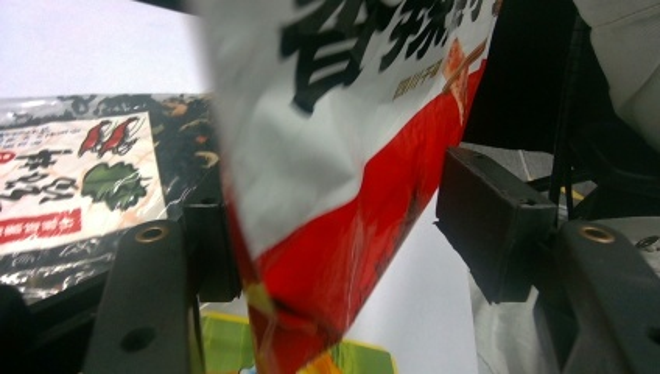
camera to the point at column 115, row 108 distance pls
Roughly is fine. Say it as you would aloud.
twenty-two centimetres
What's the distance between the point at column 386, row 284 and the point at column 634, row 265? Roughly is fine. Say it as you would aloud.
thirteen centimetres
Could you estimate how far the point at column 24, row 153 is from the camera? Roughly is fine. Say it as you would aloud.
eighteen centimetres
